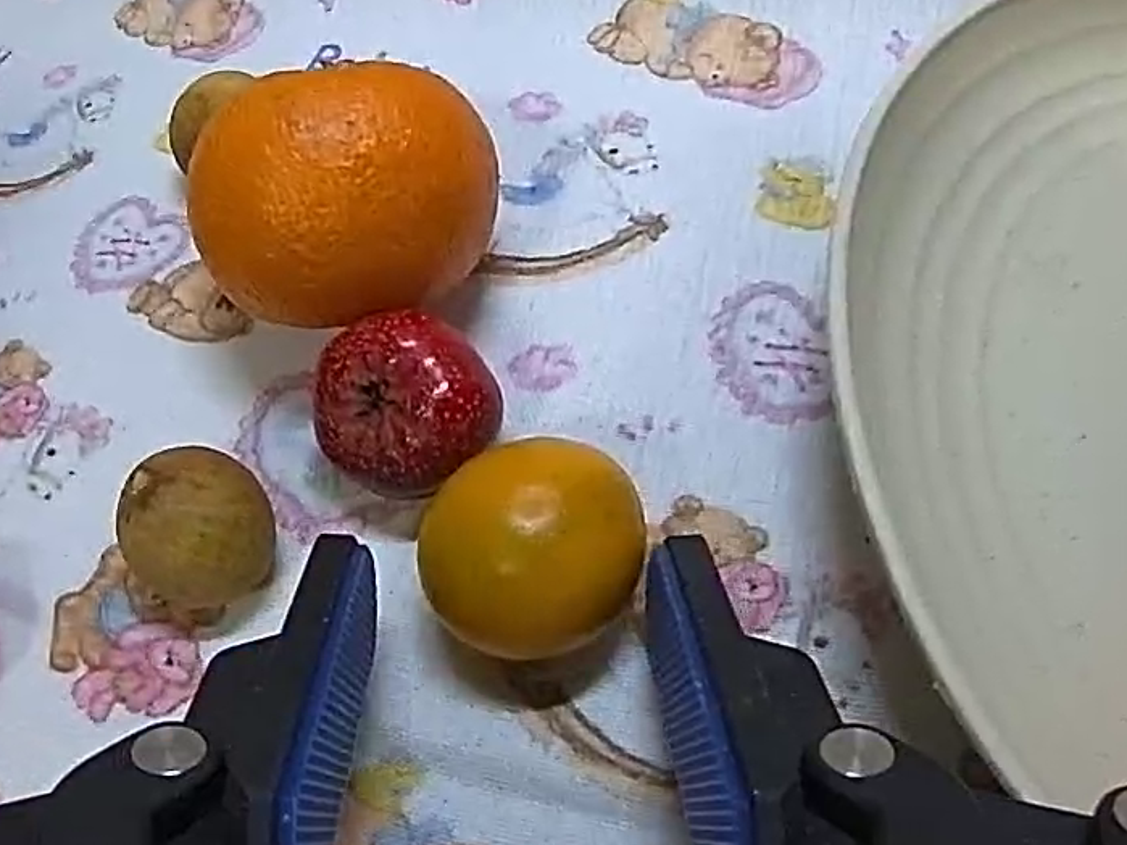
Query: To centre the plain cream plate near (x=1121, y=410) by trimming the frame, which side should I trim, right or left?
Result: left
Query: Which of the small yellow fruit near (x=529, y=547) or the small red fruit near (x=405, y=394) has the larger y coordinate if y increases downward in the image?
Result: the small yellow fruit
